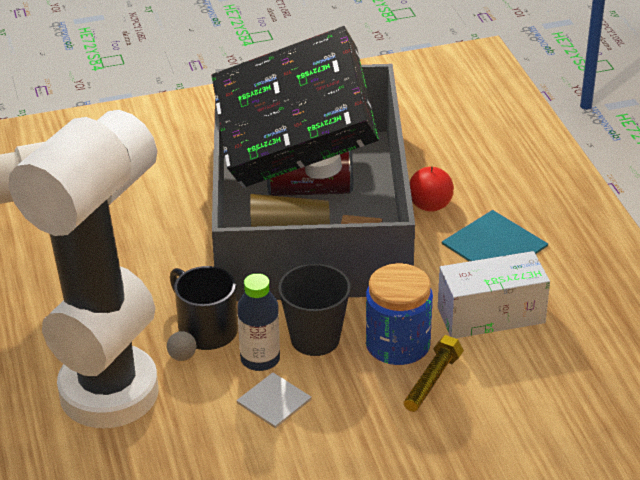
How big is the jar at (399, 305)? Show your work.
Actual size: about 12.6 cm
Edges: (399, 264), (399, 364)
Apparent size = 364 - 264 = 100 px
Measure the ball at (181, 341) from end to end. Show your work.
Actual size: about 3.6 cm
Edges: (181, 331), (181, 360)
Apparent size = 360 - 331 = 29 px
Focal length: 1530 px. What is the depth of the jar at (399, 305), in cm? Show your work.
Distance = focal length * actual size / apparent size = 1530 * 12.6 / 100 = 192.8 cm
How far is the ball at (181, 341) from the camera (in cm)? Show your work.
Distance = focal length * actual size / apparent size = 1530 * 3.6 / 29 = 189.9 cm
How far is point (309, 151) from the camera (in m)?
2.074
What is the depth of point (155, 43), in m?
3.777
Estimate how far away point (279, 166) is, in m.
2.092
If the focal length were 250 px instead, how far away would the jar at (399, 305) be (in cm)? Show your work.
Distance = focal length * actual size / apparent size = 250 * 12.6 / 100 = 31.5 cm
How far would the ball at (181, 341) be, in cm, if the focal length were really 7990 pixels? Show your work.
Distance = focal length * actual size / apparent size = 7990 * 3.6 / 29 = 991.9 cm
